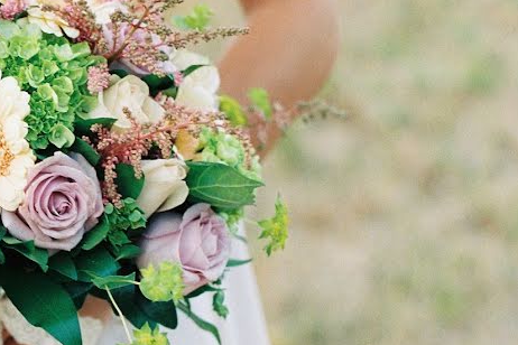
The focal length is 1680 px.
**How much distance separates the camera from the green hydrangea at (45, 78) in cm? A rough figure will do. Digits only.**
102

